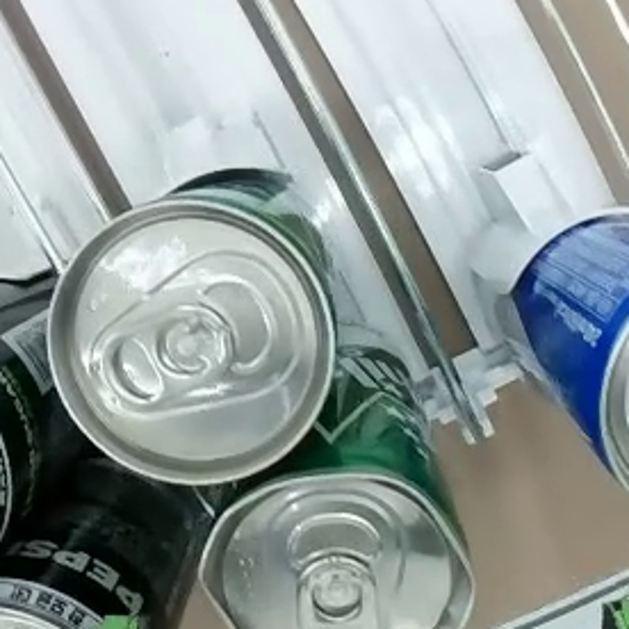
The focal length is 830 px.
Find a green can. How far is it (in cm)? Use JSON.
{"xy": [333, 570], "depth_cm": 15.1}
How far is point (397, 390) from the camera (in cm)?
20.4
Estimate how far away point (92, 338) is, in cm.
14.5
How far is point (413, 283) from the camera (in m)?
0.270
